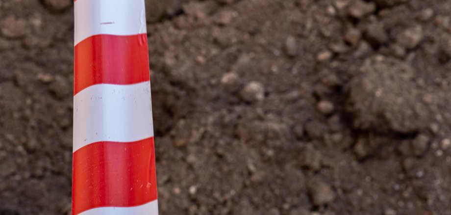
The stone in soil at pixel (387, 98) is approximately 10 centimeters in width.
The depth of the stone in soil at pixel (387, 98) is 95 centimeters.
At its longest, the small pebble at pixel (410, 37) measures roughly 4 centimeters.
From the lens, the small pebble at pixel (410, 37) is about 102 centimeters away.
